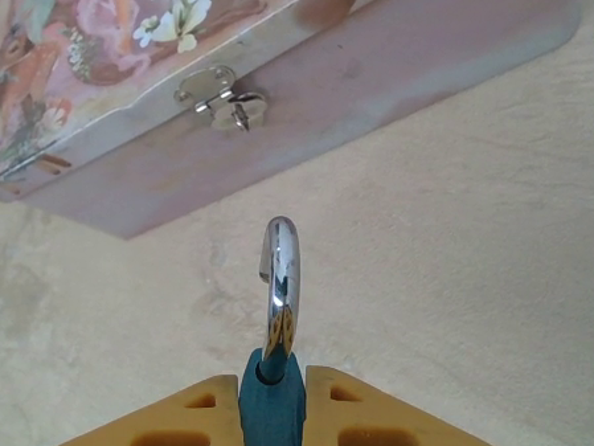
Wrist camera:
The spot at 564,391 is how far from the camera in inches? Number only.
6.5
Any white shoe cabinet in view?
No.
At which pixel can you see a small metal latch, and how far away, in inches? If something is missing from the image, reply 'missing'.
226,106, 7.2 in
